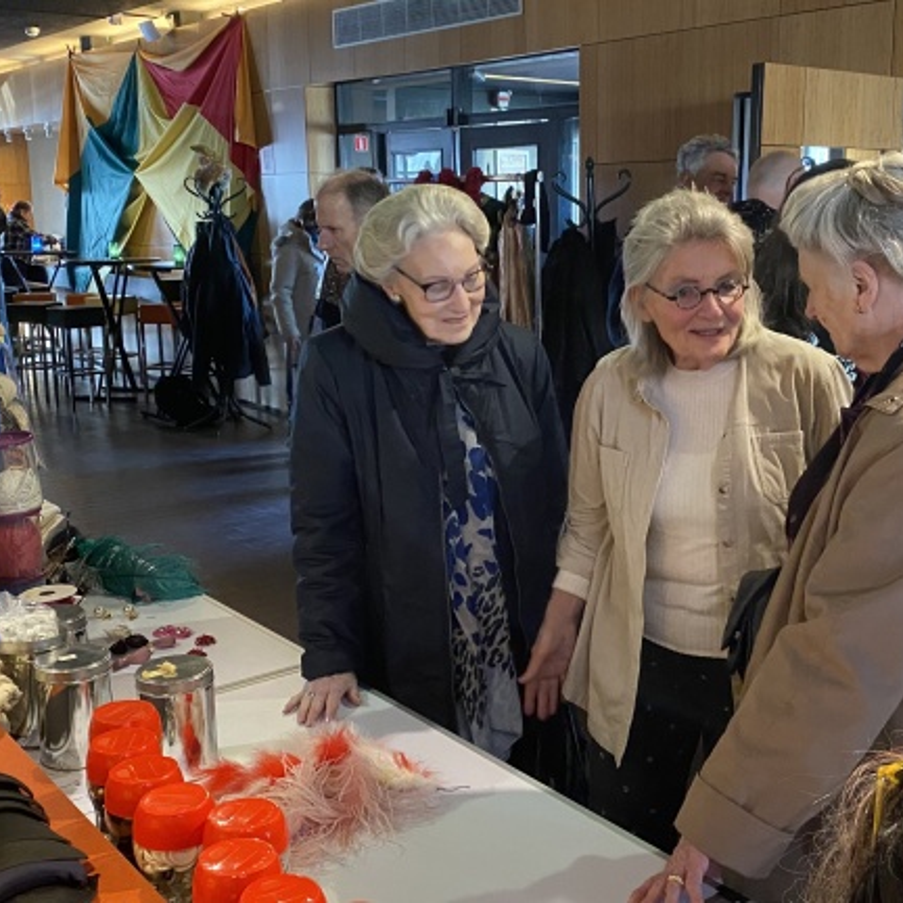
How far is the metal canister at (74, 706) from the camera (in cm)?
151.1
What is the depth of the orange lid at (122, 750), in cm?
121.9
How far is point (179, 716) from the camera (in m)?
1.462
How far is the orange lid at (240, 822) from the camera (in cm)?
107.7
